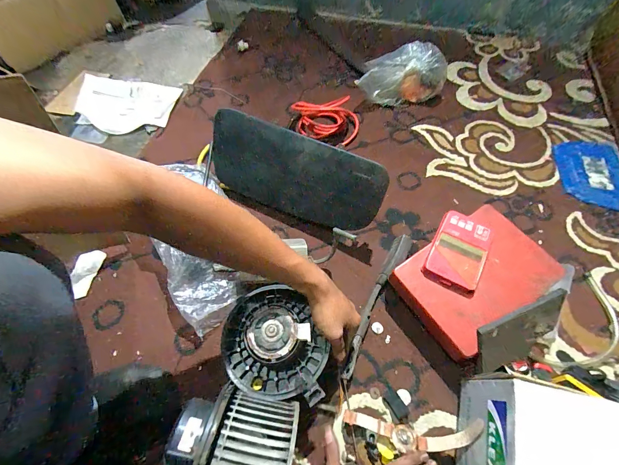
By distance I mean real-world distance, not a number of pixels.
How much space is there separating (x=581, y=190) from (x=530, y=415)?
0.58 metres

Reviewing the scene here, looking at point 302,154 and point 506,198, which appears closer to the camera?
point 302,154

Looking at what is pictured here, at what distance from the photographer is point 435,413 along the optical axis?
18.50 inches

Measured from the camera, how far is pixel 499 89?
0.84 metres

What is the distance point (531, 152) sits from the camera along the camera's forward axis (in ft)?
2.40

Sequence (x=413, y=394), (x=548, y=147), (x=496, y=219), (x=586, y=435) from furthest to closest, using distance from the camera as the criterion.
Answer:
(x=548, y=147)
(x=496, y=219)
(x=413, y=394)
(x=586, y=435)

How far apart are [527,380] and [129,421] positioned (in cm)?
54.8

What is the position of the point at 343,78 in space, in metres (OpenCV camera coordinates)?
(0.104, -0.465, 0.901)

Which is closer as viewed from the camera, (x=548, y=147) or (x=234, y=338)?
(x=234, y=338)

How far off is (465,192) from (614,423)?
1.566ft

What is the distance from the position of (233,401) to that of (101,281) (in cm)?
38.6

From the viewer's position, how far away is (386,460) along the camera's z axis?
427 millimetres

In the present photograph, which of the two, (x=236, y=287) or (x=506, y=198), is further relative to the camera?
(x=506, y=198)

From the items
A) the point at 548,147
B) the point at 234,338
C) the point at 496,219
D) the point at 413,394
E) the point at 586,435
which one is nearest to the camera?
the point at 586,435

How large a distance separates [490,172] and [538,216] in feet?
0.46

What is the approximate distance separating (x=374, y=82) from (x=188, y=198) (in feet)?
2.19

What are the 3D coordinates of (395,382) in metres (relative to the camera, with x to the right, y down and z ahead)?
(0.142, 0.247, 0.492)

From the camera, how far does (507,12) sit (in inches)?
36.29

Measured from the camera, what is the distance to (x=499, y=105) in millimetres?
817

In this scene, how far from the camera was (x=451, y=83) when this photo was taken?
827 mm

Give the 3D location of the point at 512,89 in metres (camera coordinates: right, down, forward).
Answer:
(0.572, -0.405, 0.842)

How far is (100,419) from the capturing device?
0.44 metres

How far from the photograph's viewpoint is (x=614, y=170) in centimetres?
68.9
